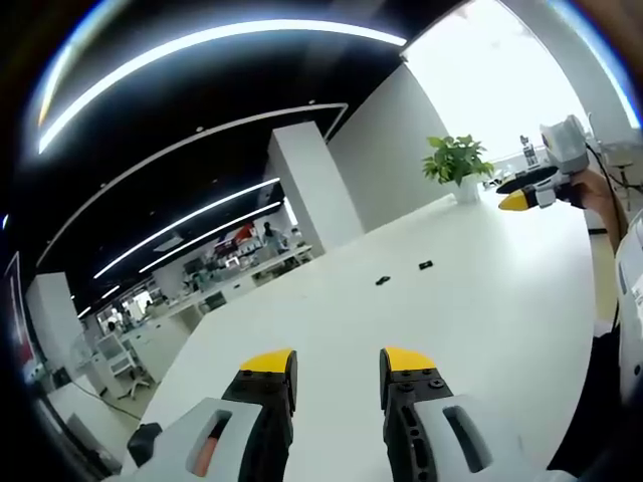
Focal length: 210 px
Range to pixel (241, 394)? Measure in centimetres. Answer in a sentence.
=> From the viewpoint of this photo, pixel (241, 394) is 6 cm away.
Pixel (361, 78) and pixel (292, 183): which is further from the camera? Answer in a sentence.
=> Of pixel (361, 78) and pixel (292, 183), the more remote from the camera is pixel (292, 183).
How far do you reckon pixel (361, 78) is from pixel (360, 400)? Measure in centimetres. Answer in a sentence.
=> Pixel (361, 78) and pixel (360, 400) are 345 cm apart.
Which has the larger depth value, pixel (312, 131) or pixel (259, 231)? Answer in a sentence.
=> Checking pixel (312, 131) against pixel (259, 231), the farther from the camera turns out to be pixel (259, 231).
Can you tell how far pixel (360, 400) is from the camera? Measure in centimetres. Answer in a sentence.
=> The range from the camera to pixel (360, 400) is 16 cm.
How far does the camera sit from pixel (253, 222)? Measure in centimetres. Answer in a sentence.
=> The depth of pixel (253, 222) is 518 cm.
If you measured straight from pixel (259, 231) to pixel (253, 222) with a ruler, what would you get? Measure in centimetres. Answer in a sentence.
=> In the real scene, pixel (259, 231) and pixel (253, 222) are separated by 29 cm, point to point.
